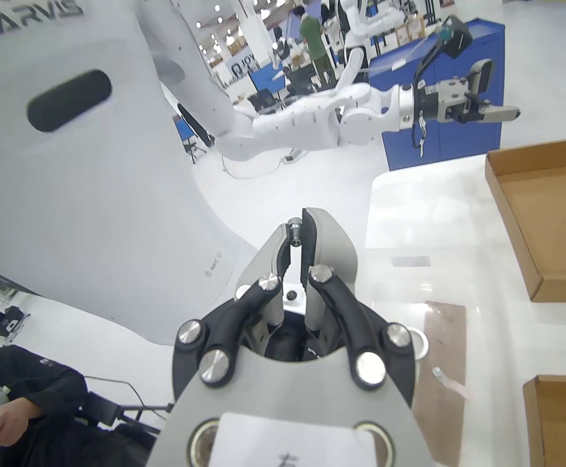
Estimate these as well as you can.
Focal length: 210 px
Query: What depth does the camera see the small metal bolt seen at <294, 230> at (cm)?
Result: ~12.3 centimetres
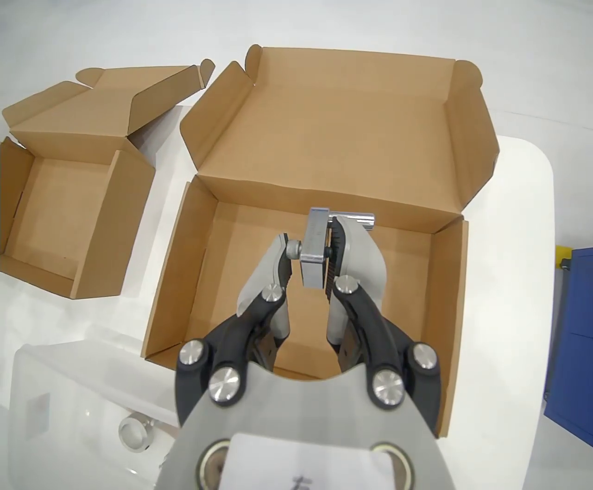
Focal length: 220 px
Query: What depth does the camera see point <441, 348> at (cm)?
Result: ~22.2 centimetres
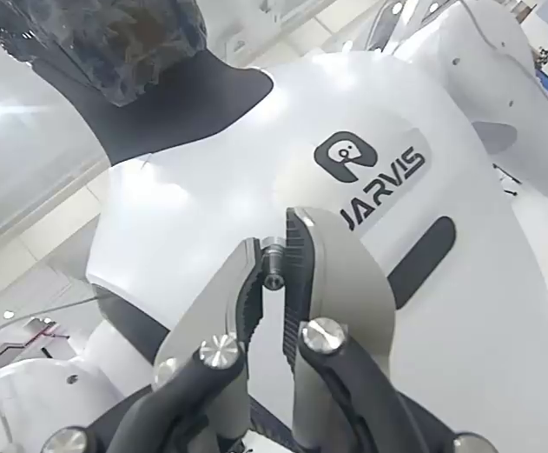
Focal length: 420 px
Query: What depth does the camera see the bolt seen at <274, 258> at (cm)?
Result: ~12.2 centimetres
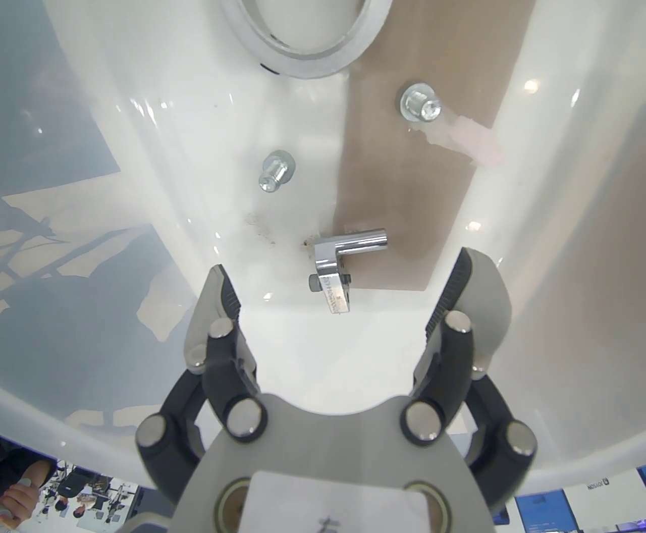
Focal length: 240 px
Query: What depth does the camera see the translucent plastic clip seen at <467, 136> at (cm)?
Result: ~9.9 centimetres
